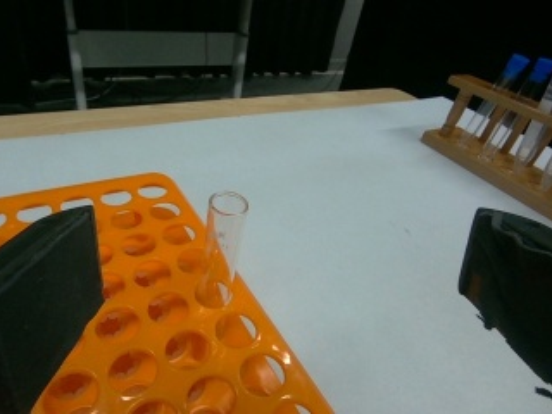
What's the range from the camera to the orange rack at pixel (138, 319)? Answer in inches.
6.2 in
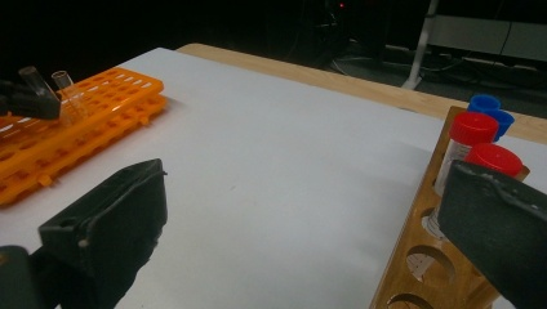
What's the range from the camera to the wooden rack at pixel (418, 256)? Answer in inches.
5.9 in
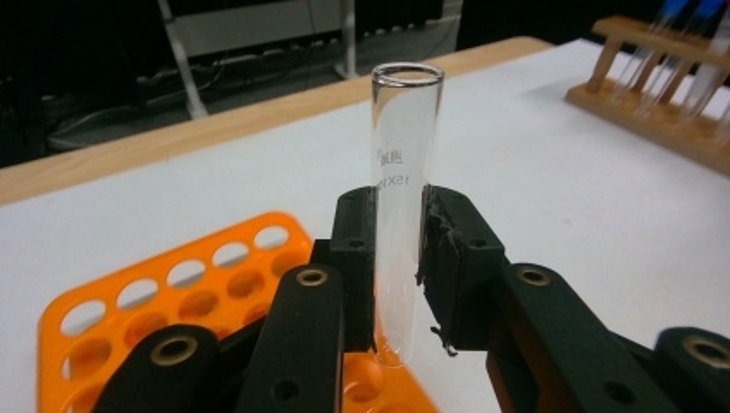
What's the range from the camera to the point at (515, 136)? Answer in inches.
14.4 in
